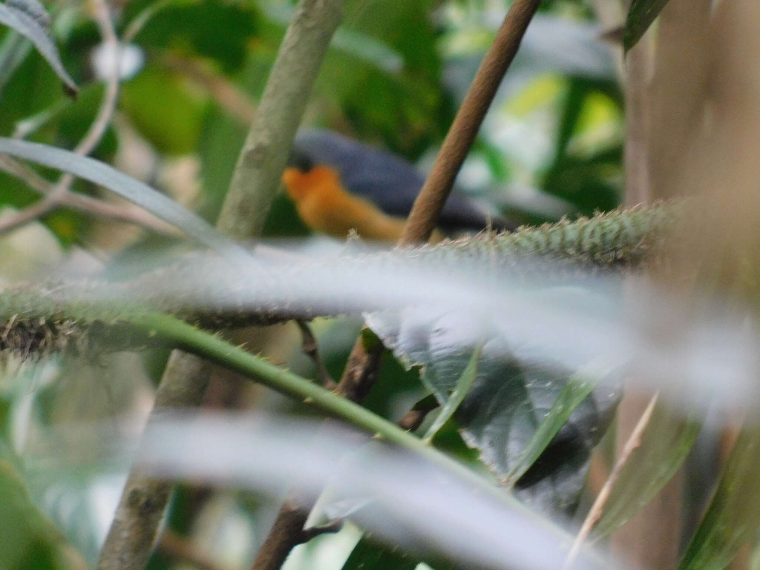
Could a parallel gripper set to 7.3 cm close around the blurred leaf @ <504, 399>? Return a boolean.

false

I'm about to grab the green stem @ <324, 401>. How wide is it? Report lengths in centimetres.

0.9

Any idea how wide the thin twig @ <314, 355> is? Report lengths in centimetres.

0.5

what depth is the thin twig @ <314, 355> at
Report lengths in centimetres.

63.9

